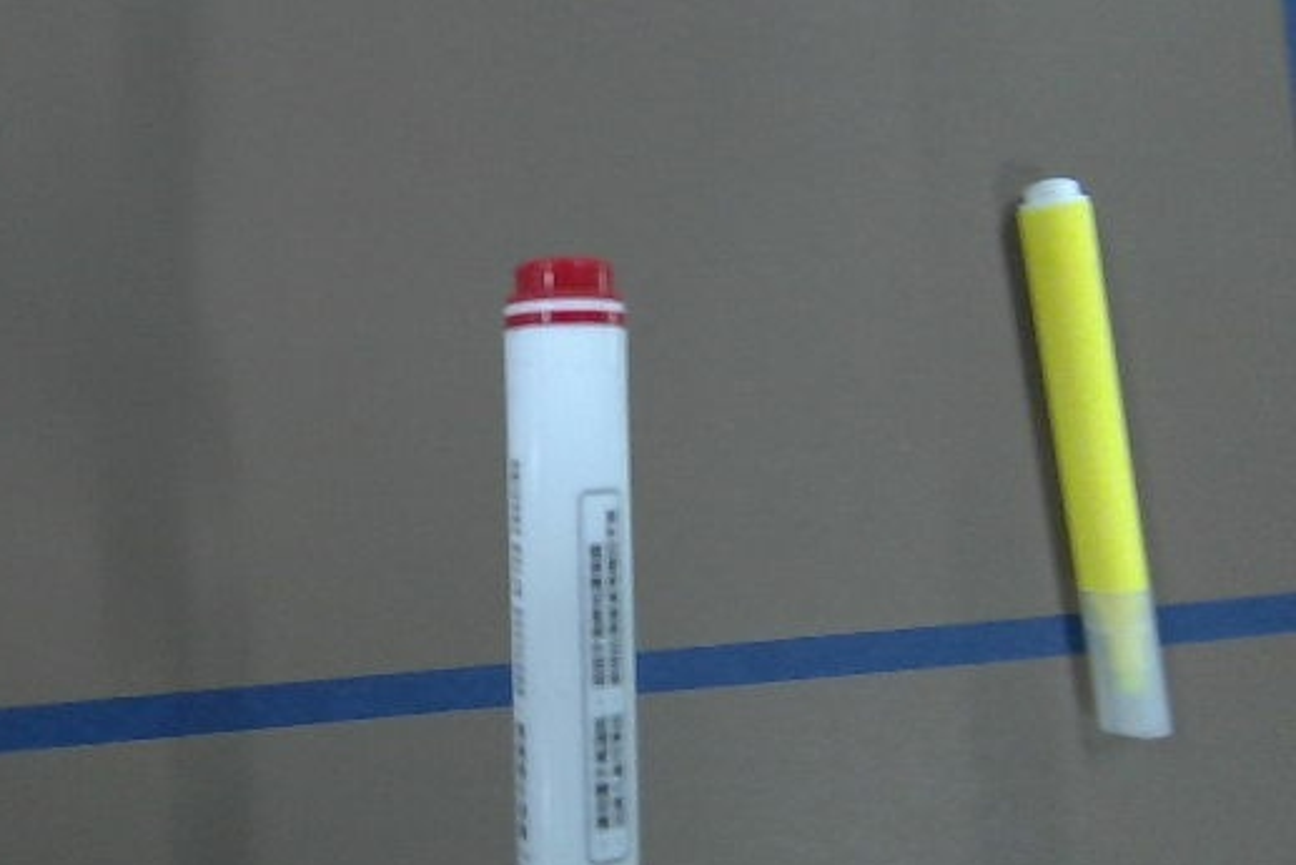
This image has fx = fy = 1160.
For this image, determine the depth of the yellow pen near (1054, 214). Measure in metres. It's about 0.282 m away.
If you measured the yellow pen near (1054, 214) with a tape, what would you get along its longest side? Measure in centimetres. Looks like 13.9 cm.
